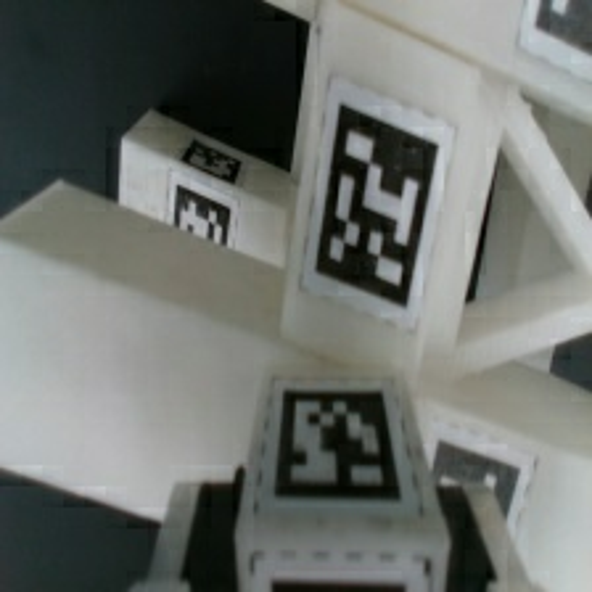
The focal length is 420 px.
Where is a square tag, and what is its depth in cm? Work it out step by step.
Location: (379, 188)
Edges: (315, 192), (434, 214)
Size in the image = √((434 − 315)² + (214 − 192)²) = 121 px
Physical size ≈ 2.4 cm
Distance from the camera = focal length × physical size / size in the image = 420 × 2.4 / 121 = 8.3 cm
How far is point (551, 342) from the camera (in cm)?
9.8
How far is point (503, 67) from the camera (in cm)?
7.9
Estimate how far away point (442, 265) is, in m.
0.094
